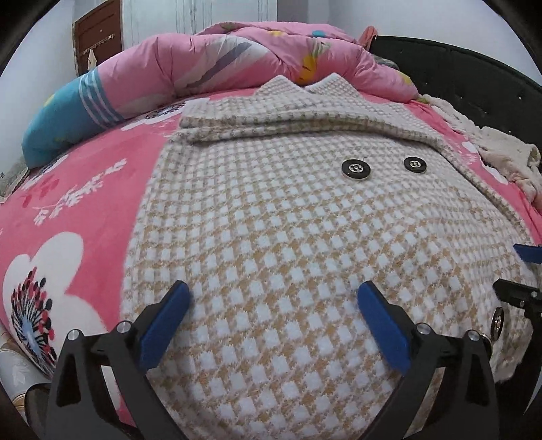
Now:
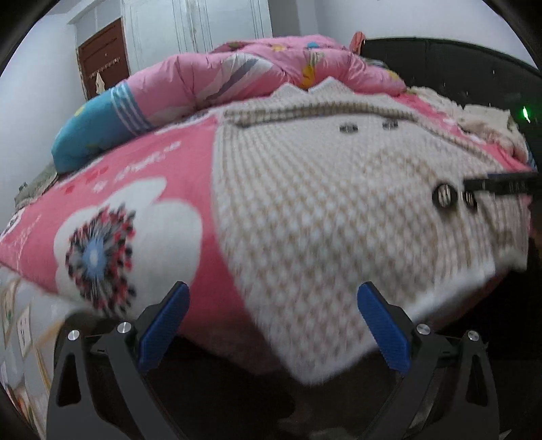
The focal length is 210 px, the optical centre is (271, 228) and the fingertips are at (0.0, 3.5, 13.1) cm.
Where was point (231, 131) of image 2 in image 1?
[180, 154]
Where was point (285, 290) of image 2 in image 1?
out of view
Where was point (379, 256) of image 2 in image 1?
out of view
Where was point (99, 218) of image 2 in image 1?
[27, 287]
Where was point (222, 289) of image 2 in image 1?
out of view
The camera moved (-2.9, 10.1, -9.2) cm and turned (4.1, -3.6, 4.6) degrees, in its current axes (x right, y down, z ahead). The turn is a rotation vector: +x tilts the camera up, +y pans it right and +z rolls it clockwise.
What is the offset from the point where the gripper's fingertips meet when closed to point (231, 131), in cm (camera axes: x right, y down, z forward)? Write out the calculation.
Same point in image 1: (180, 154)
Lens distortion: too large to triangulate
Depth ≈ 30.2 cm
Right of the camera ≈ -6.2 cm
Down from the camera ≈ -15.3 cm
Offset = (right, down, depth) - fingertips = (-6.2, -15.3, 30.2) - (0.0, 3.5, 13.1) = (-6.2, -18.8, 17.1) cm
Would the fingertips close on that exact spot? no
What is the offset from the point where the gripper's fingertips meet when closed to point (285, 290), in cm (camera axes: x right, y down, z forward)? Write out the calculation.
Same point in image 1: out of view, so can't triangulate
Depth ≈ 14.2 cm
Right of the camera ≈ 1.0 cm
Down from the camera ≈ 4.4 cm
Offset = (right, down, depth) - fingertips = (1.0, 4.4, 14.2) - (0.0, 3.5, 13.1) = (1.0, 0.9, 1.1) cm
Would the fingertips close on that exact spot? maybe
